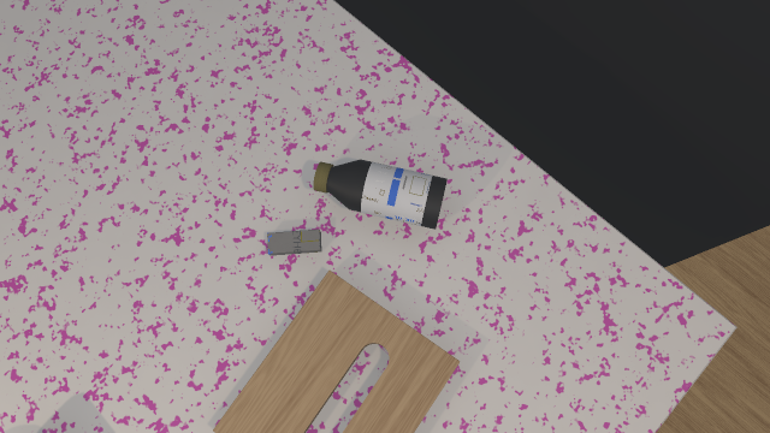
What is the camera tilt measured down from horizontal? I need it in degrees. 75
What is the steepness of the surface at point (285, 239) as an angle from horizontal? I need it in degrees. 0
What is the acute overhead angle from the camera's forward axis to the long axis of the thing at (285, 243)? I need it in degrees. 89
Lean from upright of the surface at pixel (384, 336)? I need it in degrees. 89
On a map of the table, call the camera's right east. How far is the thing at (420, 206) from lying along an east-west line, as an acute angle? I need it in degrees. 14
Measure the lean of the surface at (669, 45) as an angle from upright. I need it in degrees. 0
